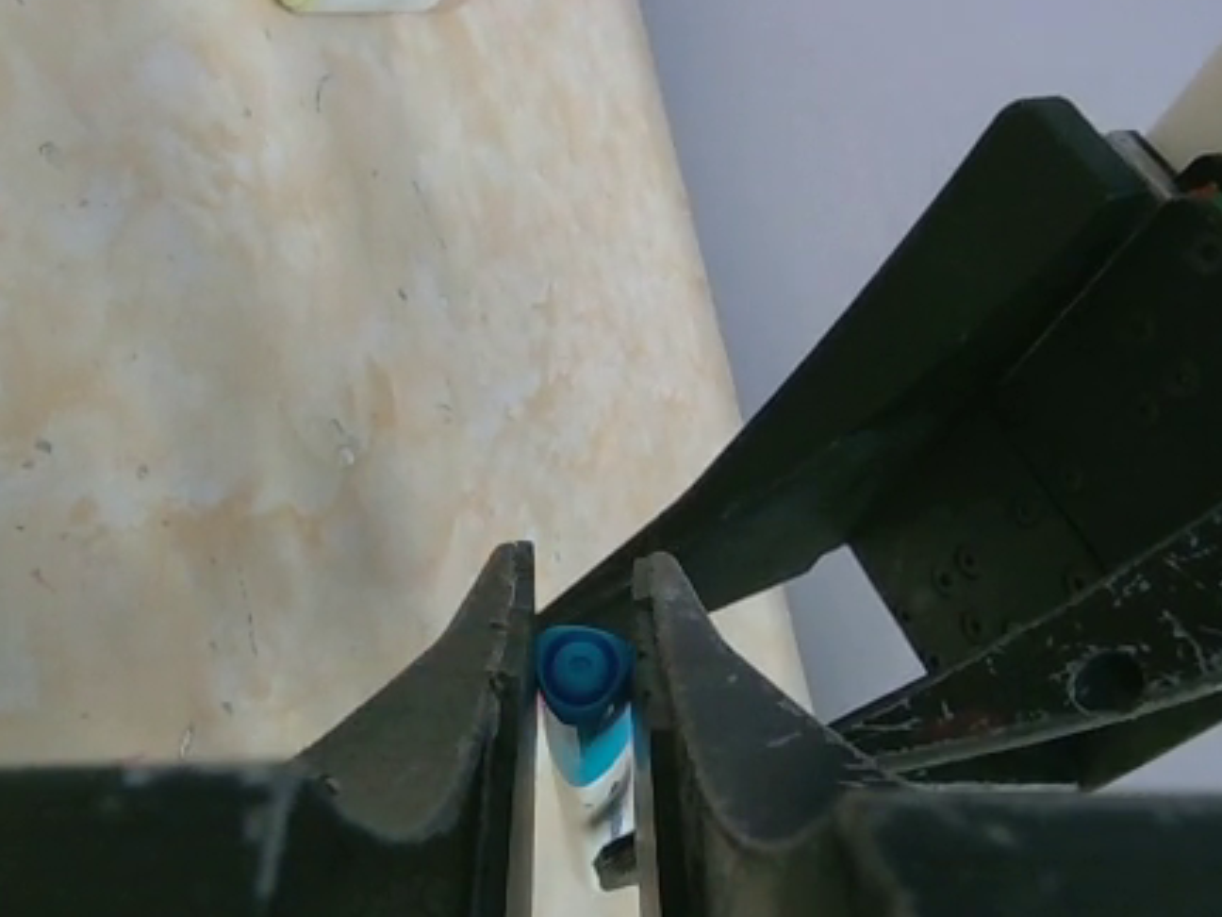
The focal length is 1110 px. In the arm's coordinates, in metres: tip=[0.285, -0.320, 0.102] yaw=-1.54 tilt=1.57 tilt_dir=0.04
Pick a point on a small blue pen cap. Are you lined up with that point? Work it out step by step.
Small blue pen cap: pixel (584, 663)
Where the gripper would land if lowered straight down: (94, 703)
Offset right in the picture ≈ -0.010 m, after correcting for the viewing angle (in raw pixels, the point is right of the landing spot)
Offset up in the picture ≈ -0.020 m, after correcting for the viewing angle (in raw pixels, the point is above the landing spot)
Picture right, in the arm's axes = (cos(yaw), sin(yaw)) = (cos(-1.54), sin(-1.54)) = (0.031, -1.000)
Picture up, in the arm's axes = (-sin(yaw), cos(yaw)) = (1.000, 0.031)
Move = offset right × picture right + offset up × picture up = -0.010 × (0.031, -1.000) + (-0.020) × (1.000, 0.031) = (-0.020, 0.009) m
Goal = tip + move = (0.285, -0.320) + (-0.020, 0.009) = (0.265, -0.311) m
Distance to move = √((-0.020)² + 0.009²) = 0.022 m
Lined up (within 0.02 m)? 0.022 ≥ 0.02, so no
